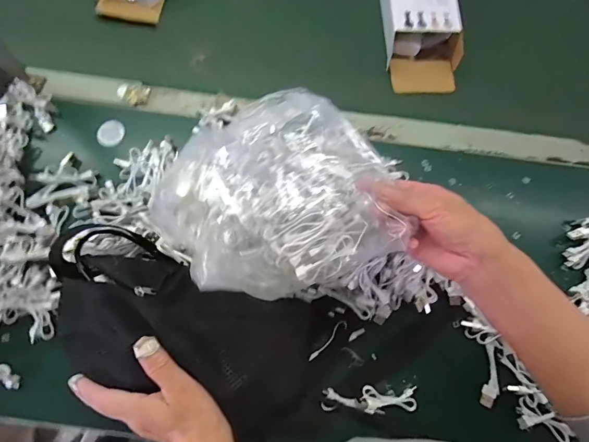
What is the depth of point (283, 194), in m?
0.38
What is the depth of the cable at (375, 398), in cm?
40.9
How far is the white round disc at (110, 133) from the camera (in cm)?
49.5
